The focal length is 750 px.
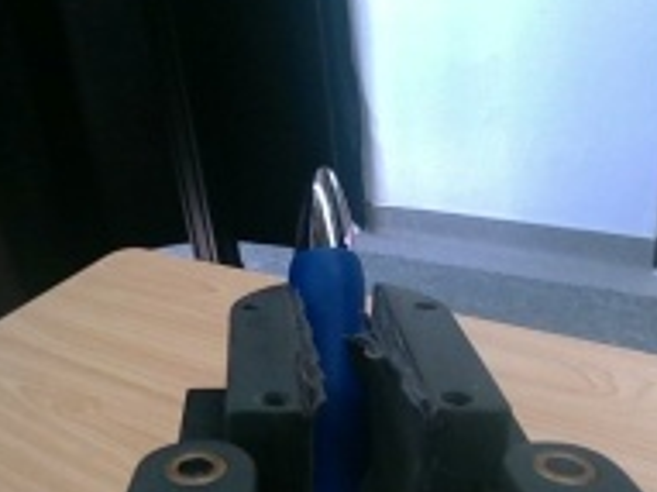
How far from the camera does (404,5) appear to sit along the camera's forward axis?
1.83 meters

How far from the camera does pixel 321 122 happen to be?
1.58 m

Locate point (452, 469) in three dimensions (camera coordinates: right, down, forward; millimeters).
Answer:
(12, 23, 75)

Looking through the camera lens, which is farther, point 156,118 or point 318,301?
point 156,118

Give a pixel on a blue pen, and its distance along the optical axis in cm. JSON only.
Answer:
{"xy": [331, 345], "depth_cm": 9.6}

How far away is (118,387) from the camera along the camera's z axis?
49.7 cm

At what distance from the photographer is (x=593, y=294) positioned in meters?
1.75

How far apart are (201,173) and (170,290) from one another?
3.477 ft

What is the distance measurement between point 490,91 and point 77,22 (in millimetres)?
940

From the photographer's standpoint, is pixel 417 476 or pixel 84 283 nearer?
pixel 417 476

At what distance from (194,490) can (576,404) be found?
40.4cm

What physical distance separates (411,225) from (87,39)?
3.204 ft

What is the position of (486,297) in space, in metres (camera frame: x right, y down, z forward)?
(0.367, 0.124, 1.779)

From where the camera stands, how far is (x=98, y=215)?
1552 mm

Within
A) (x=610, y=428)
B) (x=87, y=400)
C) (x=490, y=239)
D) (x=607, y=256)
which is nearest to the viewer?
(x=610, y=428)

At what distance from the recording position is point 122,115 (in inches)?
60.43

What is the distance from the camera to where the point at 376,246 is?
2076 millimetres

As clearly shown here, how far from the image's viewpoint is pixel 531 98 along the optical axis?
5.807ft
